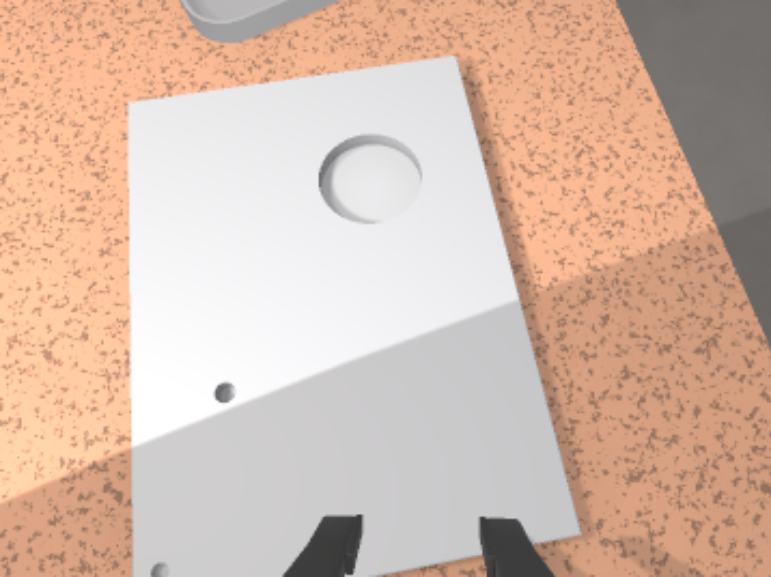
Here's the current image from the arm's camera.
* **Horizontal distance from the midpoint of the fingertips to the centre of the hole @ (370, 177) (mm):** 134 mm
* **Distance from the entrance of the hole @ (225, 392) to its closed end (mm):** 7 mm
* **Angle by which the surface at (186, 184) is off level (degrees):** 0°
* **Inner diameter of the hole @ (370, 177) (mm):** 43 mm
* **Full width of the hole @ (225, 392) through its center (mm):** 8 mm
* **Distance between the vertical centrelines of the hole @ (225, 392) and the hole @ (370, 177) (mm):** 103 mm
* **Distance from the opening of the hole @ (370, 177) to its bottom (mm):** 8 mm
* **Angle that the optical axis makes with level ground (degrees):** 68°
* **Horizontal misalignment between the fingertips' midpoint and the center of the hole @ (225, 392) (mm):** 82 mm
